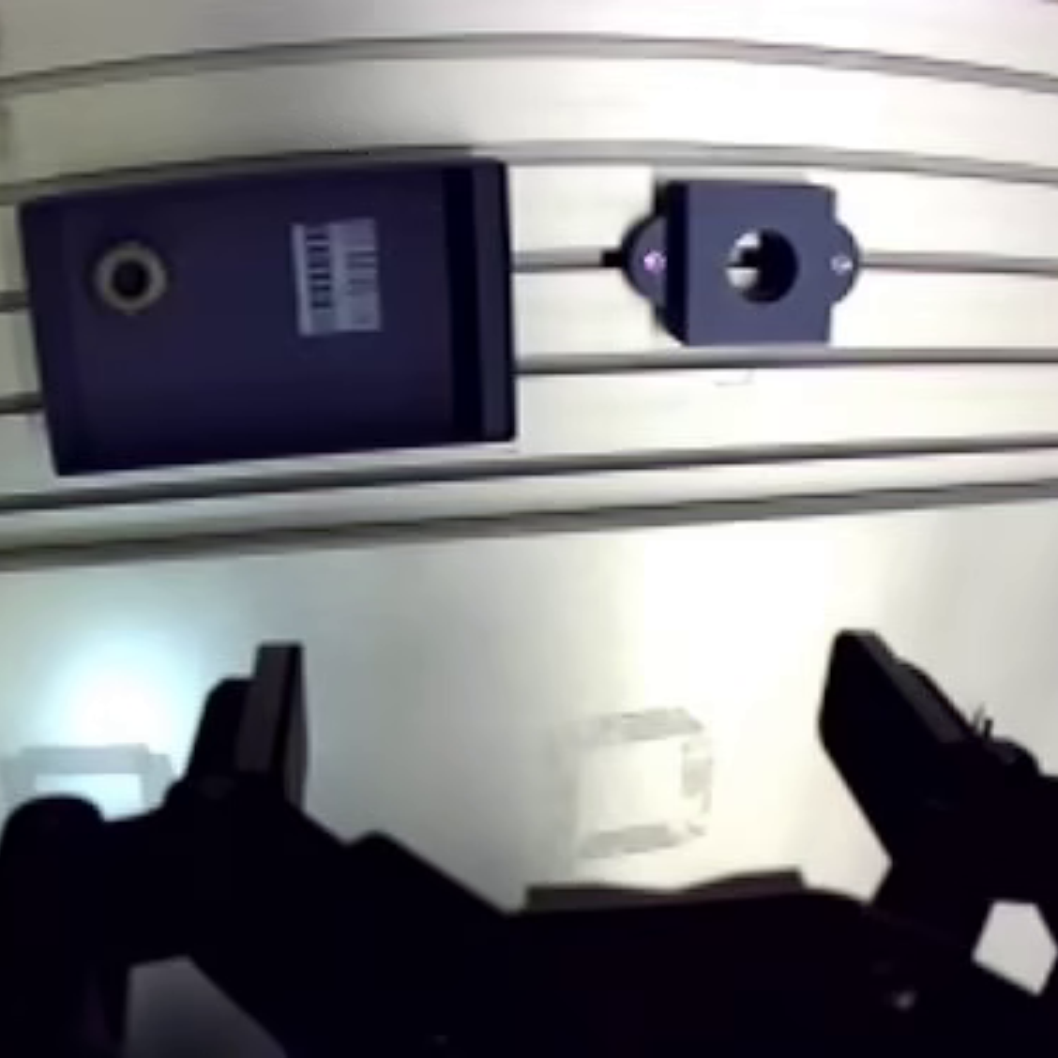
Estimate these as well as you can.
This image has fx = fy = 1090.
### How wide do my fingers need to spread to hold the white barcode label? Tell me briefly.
It's about 1.4 inches across.

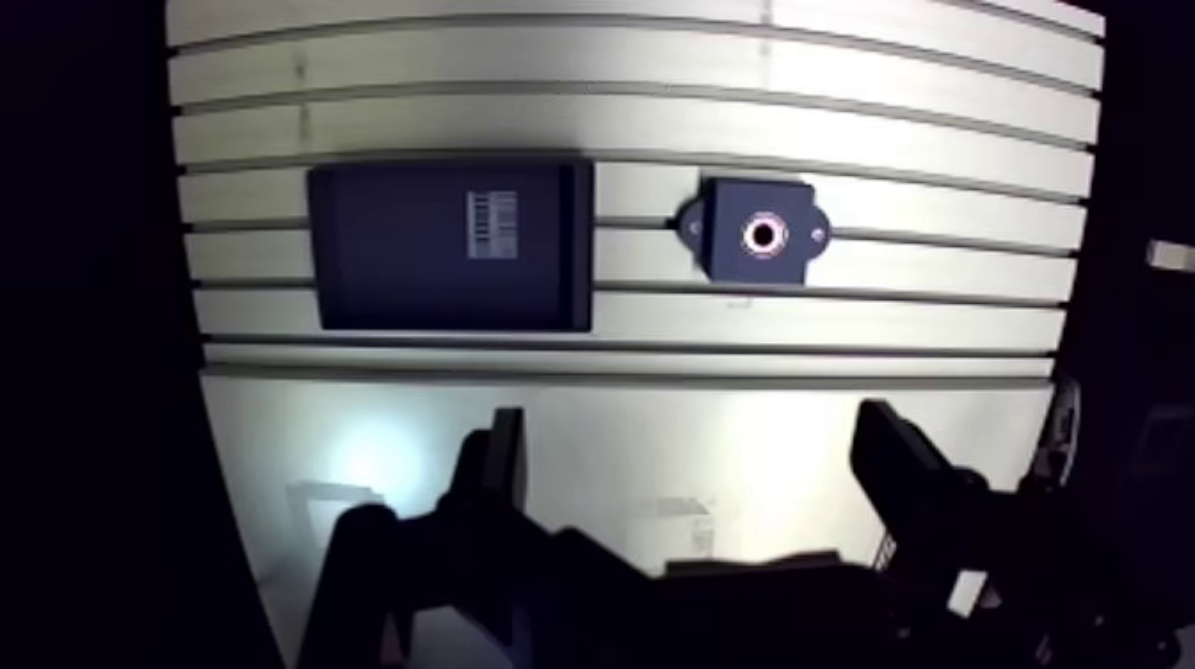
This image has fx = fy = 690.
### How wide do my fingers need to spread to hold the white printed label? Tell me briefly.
It's about 1.4 inches across.

